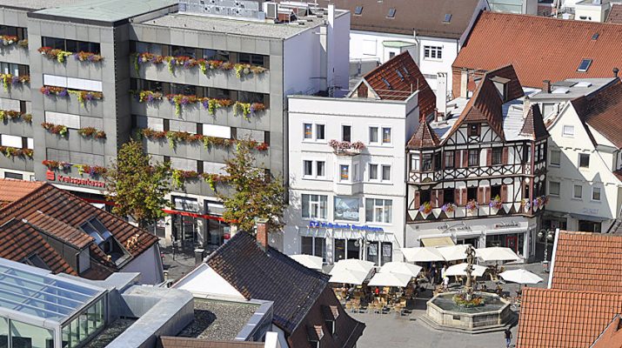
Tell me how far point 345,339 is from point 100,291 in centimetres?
1992

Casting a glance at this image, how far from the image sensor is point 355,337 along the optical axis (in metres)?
63.6

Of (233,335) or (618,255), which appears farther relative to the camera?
(618,255)

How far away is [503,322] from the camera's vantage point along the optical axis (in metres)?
79.9

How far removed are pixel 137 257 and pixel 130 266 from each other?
2.23 feet

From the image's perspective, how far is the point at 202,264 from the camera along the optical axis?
56406mm

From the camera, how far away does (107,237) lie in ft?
203

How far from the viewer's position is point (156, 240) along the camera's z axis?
2506 inches

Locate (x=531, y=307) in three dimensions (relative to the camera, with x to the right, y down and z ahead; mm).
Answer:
(8382, 5065, 56312)

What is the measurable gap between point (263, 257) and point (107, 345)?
61.0 feet

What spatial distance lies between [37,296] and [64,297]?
82 centimetres

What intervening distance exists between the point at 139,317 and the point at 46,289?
3.22 meters

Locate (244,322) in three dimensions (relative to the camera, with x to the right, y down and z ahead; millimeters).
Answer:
(-2251, 4983, 49875)

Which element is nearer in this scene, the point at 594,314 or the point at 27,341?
the point at 27,341

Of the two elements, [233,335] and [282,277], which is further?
[282,277]

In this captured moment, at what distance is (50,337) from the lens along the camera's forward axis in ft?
138

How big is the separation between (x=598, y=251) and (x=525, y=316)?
223 inches

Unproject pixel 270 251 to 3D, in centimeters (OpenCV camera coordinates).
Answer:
(-169, 328, 6259)

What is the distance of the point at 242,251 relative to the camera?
5962 centimetres

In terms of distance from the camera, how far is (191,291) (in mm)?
54938

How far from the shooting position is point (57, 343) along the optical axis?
42.0 m
